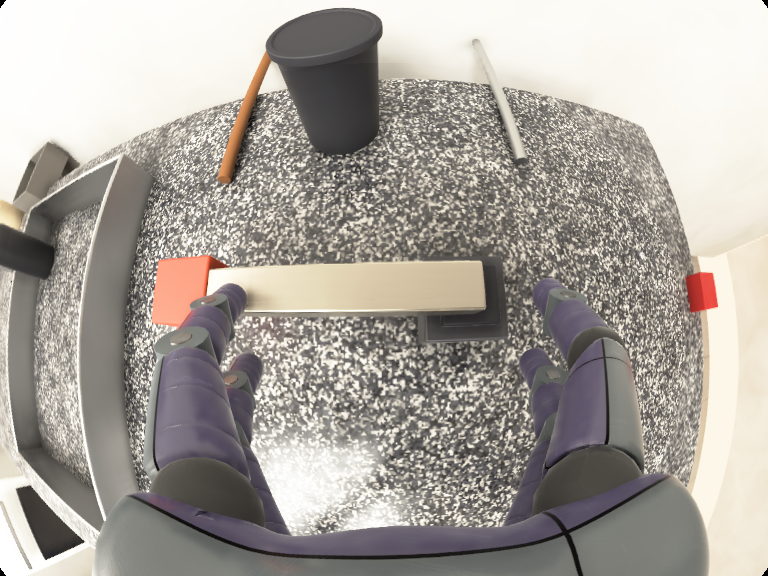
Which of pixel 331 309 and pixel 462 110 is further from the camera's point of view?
pixel 462 110

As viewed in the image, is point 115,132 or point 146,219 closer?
point 146,219

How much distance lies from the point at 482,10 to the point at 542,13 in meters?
0.09

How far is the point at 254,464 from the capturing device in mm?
85

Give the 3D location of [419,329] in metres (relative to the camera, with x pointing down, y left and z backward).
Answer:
(0.033, -0.028, -0.222)

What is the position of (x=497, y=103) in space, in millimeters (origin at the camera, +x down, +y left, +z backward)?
(-223, -137, -277)

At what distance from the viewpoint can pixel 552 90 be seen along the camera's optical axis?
378 mm

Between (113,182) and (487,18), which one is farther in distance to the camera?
(487,18)

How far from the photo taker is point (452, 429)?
0.22 m

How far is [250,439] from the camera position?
105 mm

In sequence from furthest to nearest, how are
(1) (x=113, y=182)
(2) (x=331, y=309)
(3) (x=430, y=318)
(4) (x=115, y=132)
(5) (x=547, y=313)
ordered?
(4) (x=115, y=132), (1) (x=113, y=182), (3) (x=430, y=318), (2) (x=331, y=309), (5) (x=547, y=313)

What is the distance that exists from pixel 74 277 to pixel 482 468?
605mm

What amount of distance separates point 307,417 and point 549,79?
617 mm

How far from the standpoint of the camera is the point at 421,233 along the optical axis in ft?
0.83

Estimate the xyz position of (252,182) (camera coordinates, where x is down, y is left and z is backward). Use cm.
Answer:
(-11.4, 14.2, -27.2)

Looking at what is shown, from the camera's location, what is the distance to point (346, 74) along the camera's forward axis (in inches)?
6.83

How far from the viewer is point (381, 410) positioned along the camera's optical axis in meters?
0.22

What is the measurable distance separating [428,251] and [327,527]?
0.911 ft

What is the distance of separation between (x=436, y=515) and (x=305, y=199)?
0.33 meters

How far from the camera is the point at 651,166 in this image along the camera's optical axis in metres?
0.27

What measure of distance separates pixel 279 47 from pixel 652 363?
47.8cm

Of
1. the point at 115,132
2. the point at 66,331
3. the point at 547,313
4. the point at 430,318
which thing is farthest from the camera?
the point at 115,132

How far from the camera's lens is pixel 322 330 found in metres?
0.24
